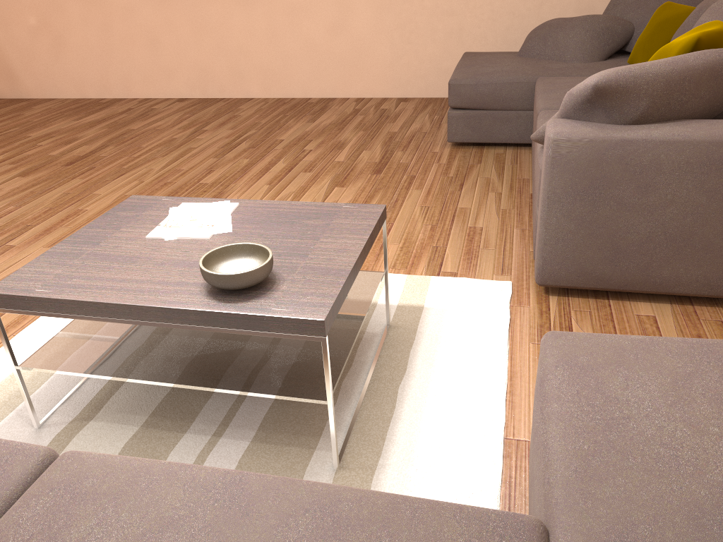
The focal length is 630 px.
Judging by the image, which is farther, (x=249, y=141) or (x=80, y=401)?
(x=249, y=141)

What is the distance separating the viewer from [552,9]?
597 cm

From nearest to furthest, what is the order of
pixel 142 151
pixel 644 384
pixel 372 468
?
pixel 644 384 → pixel 372 468 → pixel 142 151

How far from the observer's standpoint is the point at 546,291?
2888 mm

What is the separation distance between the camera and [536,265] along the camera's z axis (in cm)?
278

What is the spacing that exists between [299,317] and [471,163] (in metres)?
3.18

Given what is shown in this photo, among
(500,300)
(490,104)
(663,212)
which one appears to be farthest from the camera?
(490,104)

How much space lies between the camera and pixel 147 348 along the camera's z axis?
214cm

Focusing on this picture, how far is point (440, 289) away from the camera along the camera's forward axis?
293 cm

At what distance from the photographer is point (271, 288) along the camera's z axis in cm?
187

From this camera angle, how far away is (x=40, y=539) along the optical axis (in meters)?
1.09

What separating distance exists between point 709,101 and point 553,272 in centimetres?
93

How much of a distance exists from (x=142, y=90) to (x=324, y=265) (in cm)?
626

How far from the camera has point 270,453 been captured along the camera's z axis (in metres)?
2.04

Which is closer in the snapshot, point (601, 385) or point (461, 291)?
point (601, 385)

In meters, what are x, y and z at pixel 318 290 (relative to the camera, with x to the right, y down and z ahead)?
(-0.13, 0.06, 1.85)

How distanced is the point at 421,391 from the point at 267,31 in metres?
5.48

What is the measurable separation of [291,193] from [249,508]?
128 inches

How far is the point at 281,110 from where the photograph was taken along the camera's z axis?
6451mm

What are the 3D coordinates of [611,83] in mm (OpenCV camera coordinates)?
(957, -717, 2394)

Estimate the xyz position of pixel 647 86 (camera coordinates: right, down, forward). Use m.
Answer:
(1.11, -0.71, 2.42)

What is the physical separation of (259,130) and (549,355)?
468 cm

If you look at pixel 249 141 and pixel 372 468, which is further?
pixel 249 141
